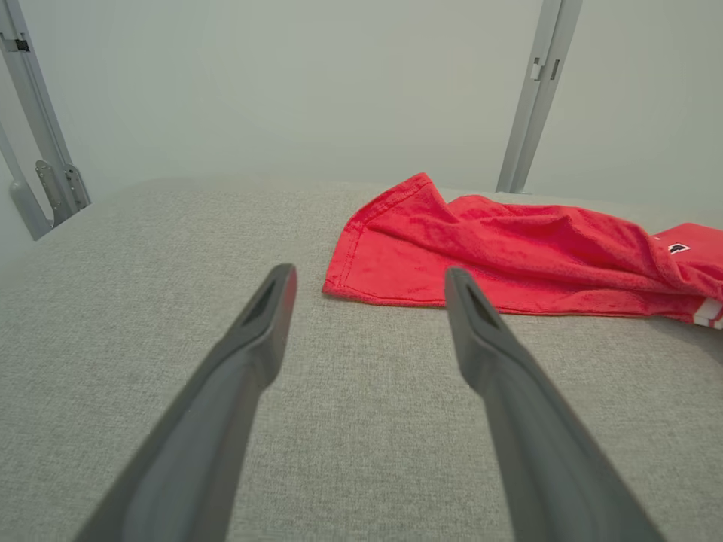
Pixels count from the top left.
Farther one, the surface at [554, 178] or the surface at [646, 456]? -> the surface at [554, 178]
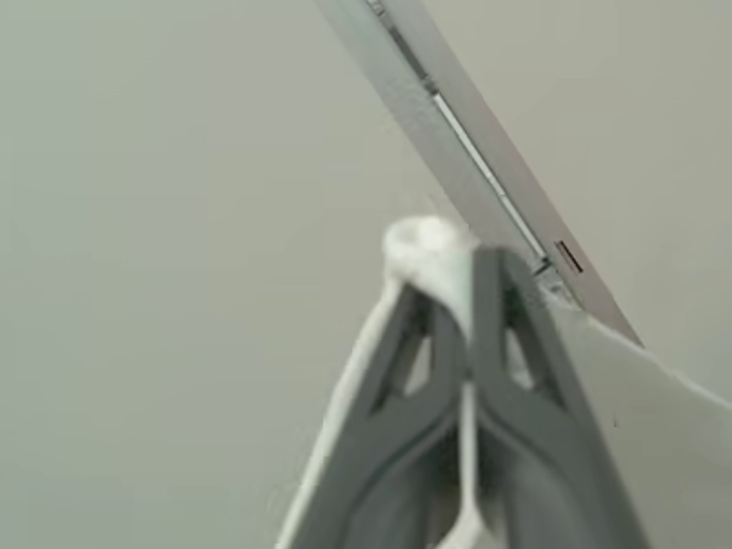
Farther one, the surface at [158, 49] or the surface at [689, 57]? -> the surface at [158, 49]
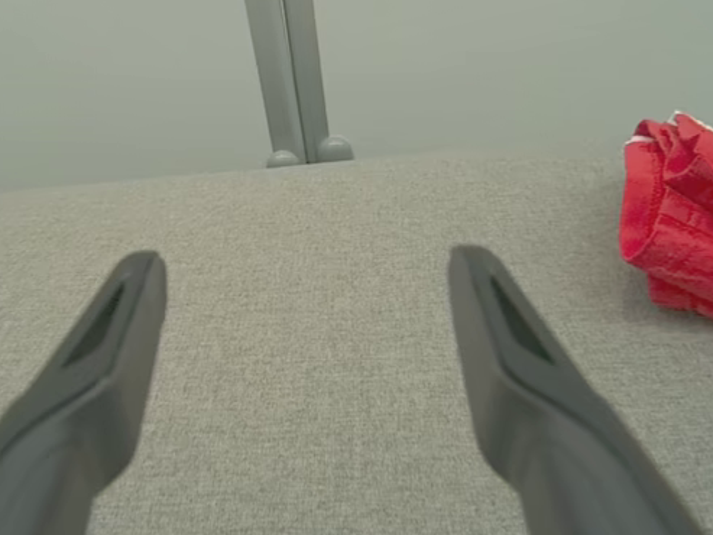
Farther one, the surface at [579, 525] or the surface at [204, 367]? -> the surface at [204, 367]
